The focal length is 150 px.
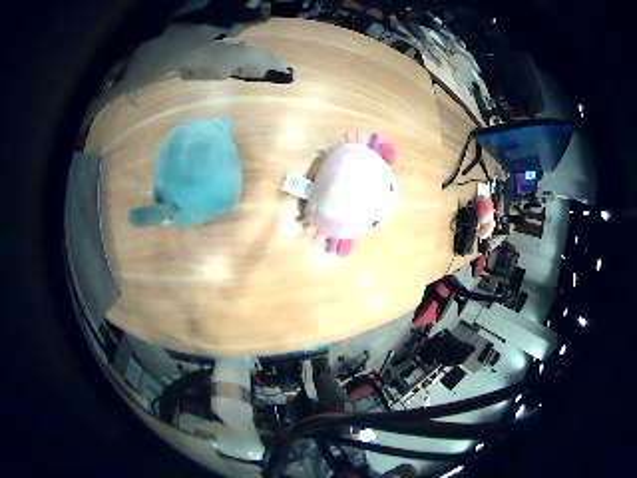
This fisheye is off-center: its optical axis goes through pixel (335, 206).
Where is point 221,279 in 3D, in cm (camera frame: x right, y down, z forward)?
(-17.6, 9.6, 19.2)

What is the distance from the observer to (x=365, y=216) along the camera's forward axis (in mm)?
161

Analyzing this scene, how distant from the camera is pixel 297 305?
24.6cm

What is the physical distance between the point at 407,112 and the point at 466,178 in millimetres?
451

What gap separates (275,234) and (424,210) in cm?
33.1

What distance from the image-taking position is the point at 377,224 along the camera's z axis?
178mm

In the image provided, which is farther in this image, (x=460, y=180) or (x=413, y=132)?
(x=460, y=180)

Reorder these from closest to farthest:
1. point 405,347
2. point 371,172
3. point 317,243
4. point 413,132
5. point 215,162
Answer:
point 215,162
point 371,172
point 317,243
point 413,132
point 405,347

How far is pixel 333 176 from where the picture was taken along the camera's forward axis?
159 mm

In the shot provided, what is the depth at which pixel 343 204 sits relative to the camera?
15.6 cm

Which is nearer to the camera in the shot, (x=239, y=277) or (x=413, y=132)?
(x=239, y=277)

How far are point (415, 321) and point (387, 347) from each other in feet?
4.375

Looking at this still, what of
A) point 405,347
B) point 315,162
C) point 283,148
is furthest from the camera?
point 405,347

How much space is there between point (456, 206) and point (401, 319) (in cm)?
184.6

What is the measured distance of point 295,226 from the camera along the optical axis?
22.4cm

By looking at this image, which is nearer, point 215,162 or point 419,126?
point 215,162

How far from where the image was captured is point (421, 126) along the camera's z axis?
11.26 inches

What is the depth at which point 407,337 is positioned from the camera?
1.829m

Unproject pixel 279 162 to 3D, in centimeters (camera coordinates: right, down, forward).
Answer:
(-7.7, -8.2, 20.0)

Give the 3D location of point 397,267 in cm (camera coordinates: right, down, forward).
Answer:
(14.9, 11.3, 32.2)

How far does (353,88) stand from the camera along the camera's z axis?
0.216 m

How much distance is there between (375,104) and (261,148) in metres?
0.224

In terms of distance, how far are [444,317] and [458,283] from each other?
2.344 metres
